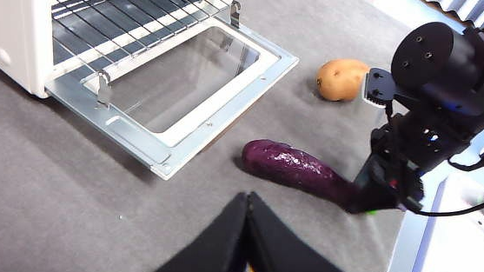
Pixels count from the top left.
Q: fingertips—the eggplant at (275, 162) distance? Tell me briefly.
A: The eggplant at (275, 162) sits 31.9 centimetres from the gripper's fingertips.
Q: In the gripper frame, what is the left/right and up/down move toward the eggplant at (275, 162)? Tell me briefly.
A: Move 3.2 centimetres right and 12.1 centimetres down.
